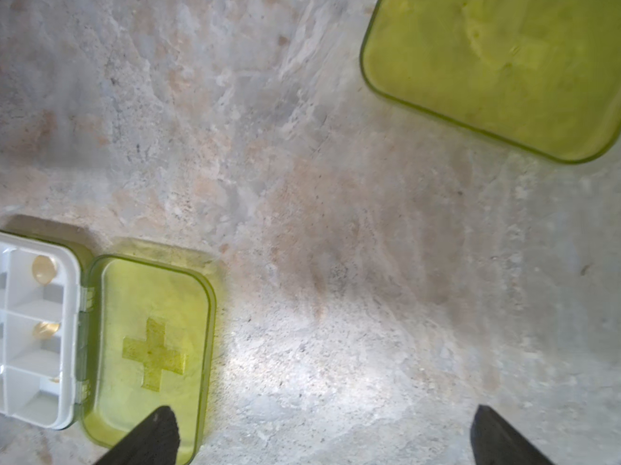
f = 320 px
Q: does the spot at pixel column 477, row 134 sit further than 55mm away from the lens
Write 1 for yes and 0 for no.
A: 1
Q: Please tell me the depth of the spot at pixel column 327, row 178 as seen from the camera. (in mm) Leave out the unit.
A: 148
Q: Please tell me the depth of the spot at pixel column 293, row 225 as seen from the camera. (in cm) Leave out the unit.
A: 15.3
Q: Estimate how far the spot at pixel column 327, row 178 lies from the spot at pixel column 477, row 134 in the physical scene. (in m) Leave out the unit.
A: 0.066
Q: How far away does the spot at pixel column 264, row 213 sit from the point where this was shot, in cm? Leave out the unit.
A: 15.5
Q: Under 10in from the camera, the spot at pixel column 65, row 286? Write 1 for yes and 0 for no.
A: 1
